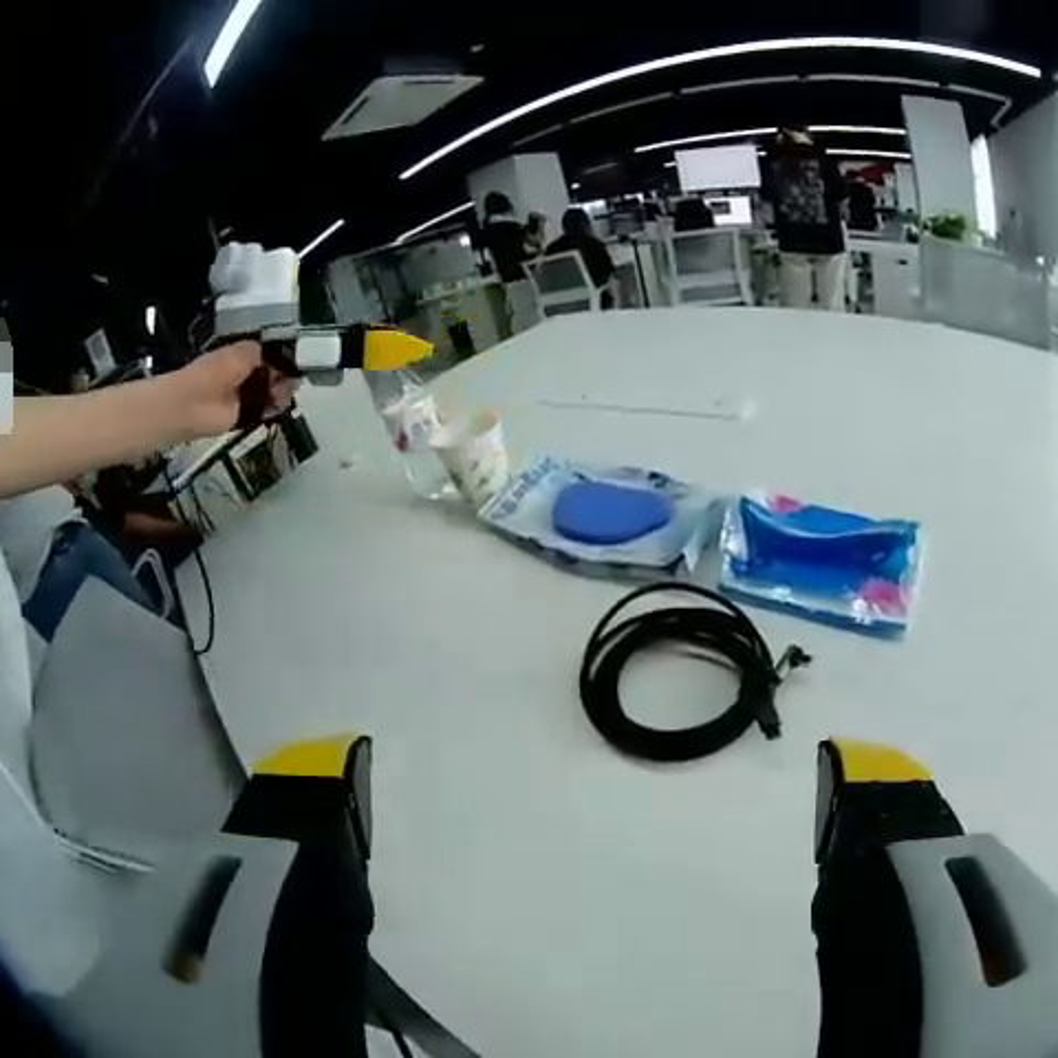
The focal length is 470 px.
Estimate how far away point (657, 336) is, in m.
0.833
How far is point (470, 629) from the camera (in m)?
0.327
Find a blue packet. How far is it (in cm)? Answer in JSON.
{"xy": [834, 567], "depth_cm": 27.5}
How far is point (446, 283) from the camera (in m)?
4.650
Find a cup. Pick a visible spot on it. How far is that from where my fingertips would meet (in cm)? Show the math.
Where the fingertips would meet: at (621, 730), depth ≈ 12.8 cm
Cup: at (470, 446), depth ≈ 40.7 cm
Forward = object depth - fingertip depth = 40.7 - 12.8 = 27.9 cm
Right of the fingertips ≈ -11.2 cm
Down from the fingertips ≈ -14.1 cm
Distance = √(forward² + right² + down²) = √(27.9² + (-11.2)² + (-14.1)²) = 33.2 cm
